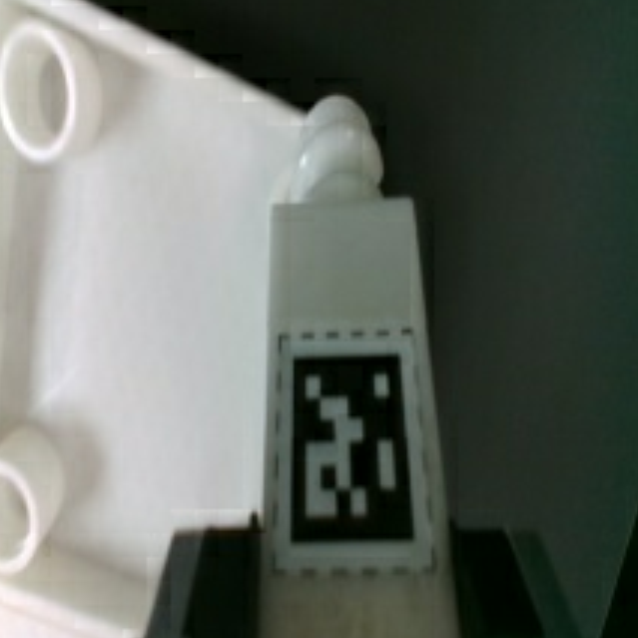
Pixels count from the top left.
Q1. Please identify which of the spot at pixel (567, 480) and the spot at pixel (85, 37) is nearest the camera.
A1. spot at pixel (85, 37)

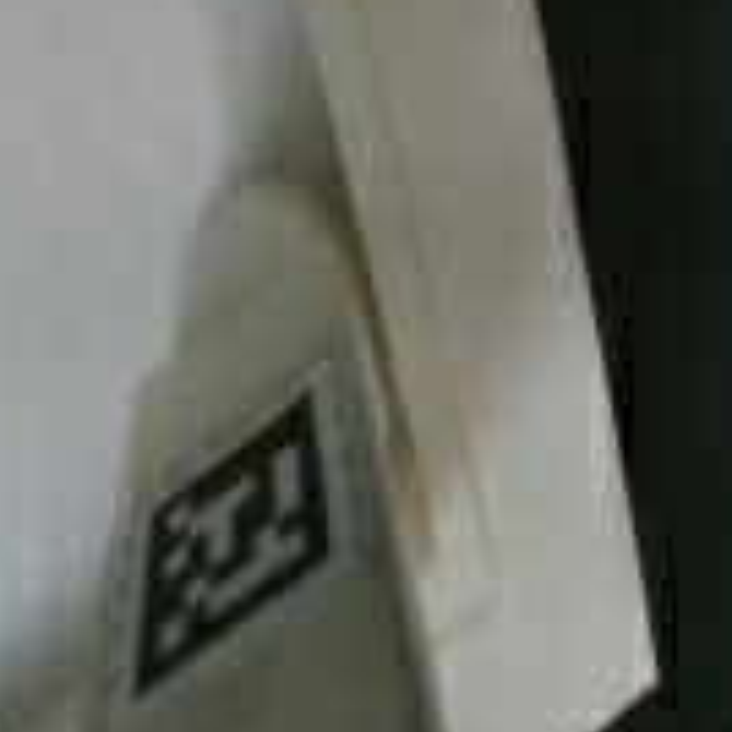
Q2. Please identify which of the spot at pixel (133, 576) and the spot at pixel (122, 84) is nearest the camera.
A2. spot at pixel (133, 576)

